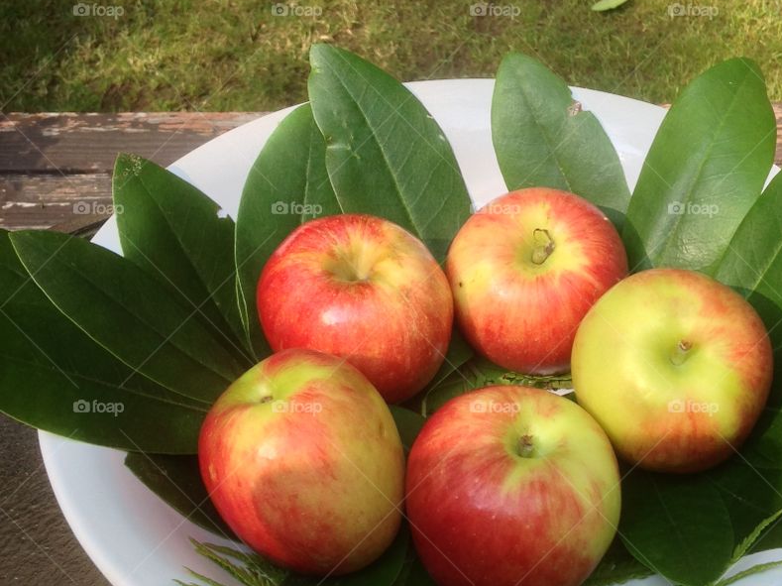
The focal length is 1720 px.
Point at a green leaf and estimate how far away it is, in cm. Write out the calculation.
Pixel: (279, 204)
Endpoints: (249, 341), (307, 103)
Apparent size = sqrt((307 - 249)^2 + (341 - 103)^2) = 245 px
Real size ≈ 10.1 cm
Distance from the camera = focal length * real size / apparent size = 1720 * 10.1 / 245 = 70.9 cm
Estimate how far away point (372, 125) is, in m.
0.719
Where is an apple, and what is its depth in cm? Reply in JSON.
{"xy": [511, 497], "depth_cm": 59.6}
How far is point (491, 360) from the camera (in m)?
0.700
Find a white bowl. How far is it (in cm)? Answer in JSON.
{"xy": [167, 543], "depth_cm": 59.5}
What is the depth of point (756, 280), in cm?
68.1
